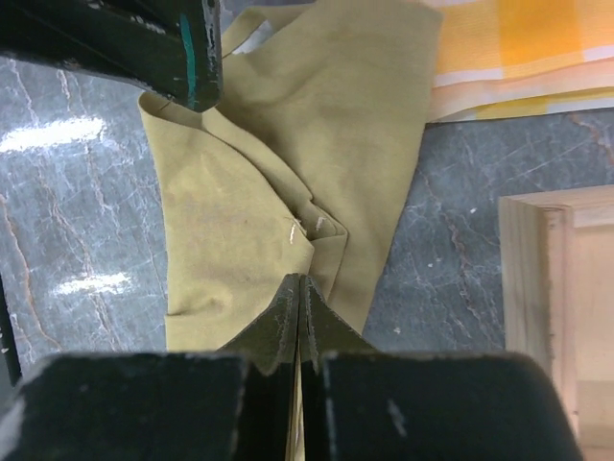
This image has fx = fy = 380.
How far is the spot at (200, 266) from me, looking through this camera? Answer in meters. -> The range from the camera to the spot at (200, 266) is 0.170m.
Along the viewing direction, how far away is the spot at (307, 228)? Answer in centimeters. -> Measured from the camera, the spot at (307, 228) is 15.8cm away.
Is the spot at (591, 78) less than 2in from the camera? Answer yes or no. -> no
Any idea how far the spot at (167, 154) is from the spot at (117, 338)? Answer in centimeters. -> The real-world distance between the spot at (167, 154) and the spot at (117, 338) is approximately 10.7cm.
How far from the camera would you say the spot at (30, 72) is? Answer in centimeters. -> The z-distance from the camera to the spot at (30, 72) is 18.8cm.
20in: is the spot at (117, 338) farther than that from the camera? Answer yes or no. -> no
